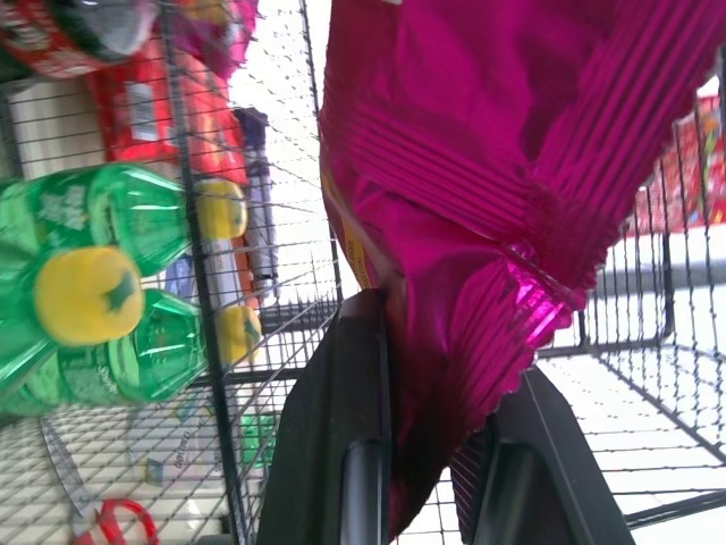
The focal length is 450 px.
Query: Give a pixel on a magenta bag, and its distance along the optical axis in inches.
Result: 487,170, 2.6 in
